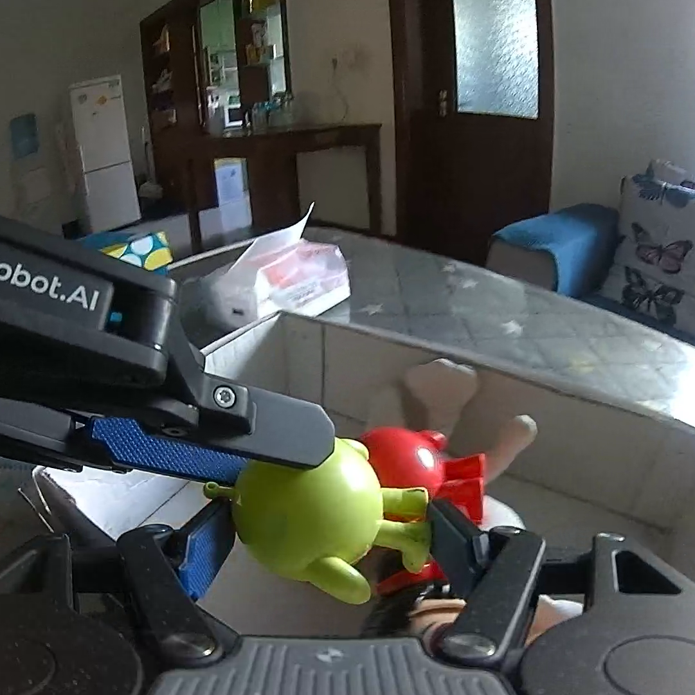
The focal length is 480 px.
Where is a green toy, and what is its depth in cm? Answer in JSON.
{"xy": [305, 524], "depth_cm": 13.1}
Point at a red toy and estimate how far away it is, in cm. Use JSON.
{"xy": [402, 457], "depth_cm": 18.8}
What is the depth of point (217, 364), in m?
0.263
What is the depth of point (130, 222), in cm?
354.7
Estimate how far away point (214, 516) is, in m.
0.119
